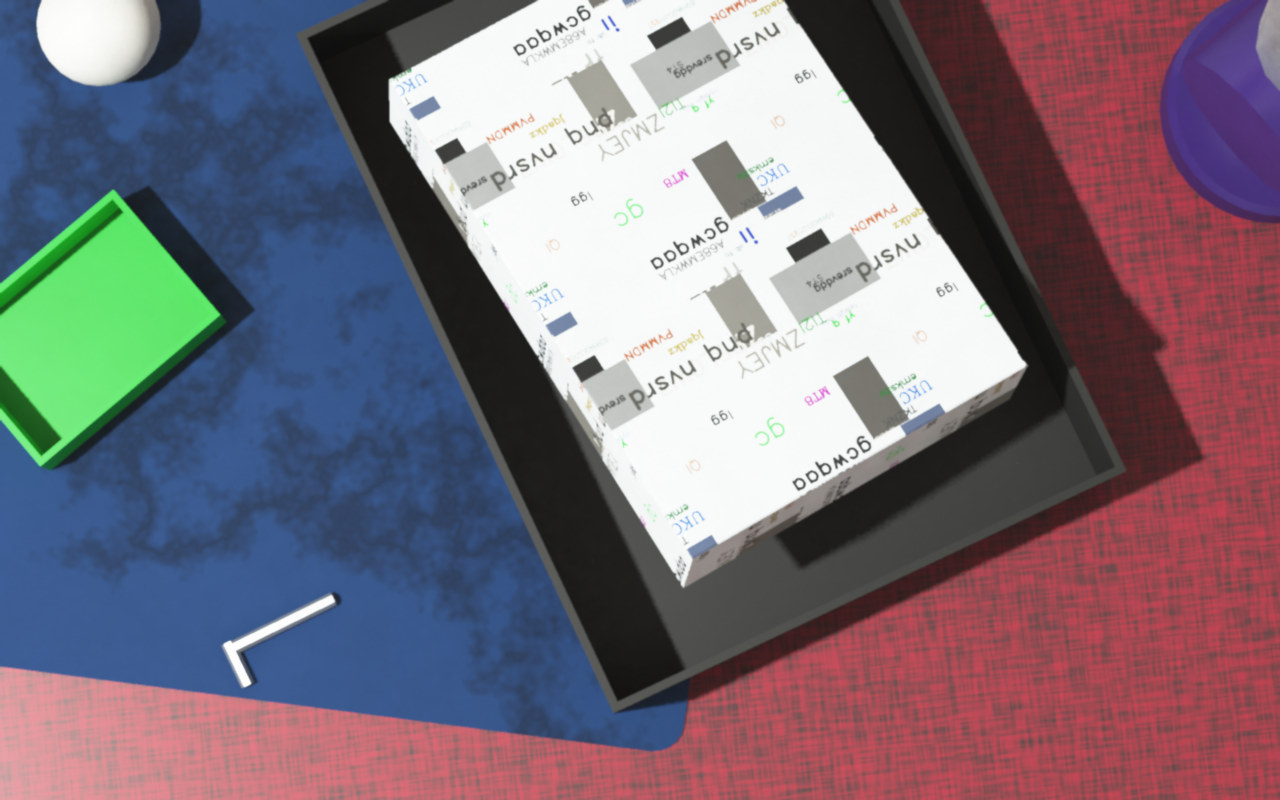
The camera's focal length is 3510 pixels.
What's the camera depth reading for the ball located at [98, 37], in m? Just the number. 1.89
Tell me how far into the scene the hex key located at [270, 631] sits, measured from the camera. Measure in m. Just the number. 1.92
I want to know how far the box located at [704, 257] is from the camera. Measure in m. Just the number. 1.81
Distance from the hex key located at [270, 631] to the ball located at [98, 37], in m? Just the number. 0.33
